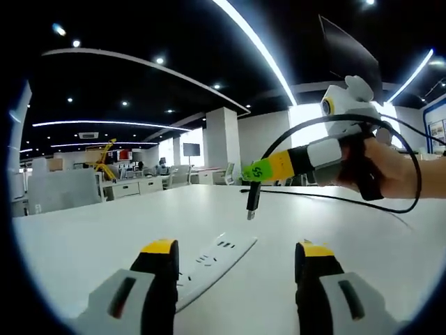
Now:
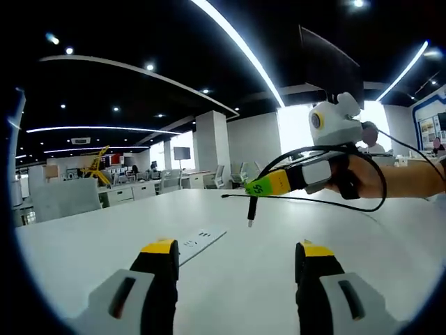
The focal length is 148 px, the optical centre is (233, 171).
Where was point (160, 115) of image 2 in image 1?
[170, 111]
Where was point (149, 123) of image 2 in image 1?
[158, 119]
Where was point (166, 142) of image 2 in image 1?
[176, 138]
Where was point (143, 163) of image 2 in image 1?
[152, 159]
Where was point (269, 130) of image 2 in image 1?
[280, 129]
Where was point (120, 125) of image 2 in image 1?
[128, 120]
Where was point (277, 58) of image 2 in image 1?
[290, 55]
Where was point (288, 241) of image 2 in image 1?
[343, 249]
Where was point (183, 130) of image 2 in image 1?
[193, 127]
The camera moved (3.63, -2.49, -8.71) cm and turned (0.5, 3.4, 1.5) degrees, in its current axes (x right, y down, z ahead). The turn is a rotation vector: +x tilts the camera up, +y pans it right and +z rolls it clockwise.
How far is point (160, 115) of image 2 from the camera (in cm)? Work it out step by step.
In image 1: (170, 111)
Lens distortion: too large to triangulate
Depth ≈ 420.6 cm
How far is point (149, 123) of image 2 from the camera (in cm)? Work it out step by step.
In image 1: (158, 119)
Lens distortion: too large to triangulate
Depth ≈ 464.3 cm
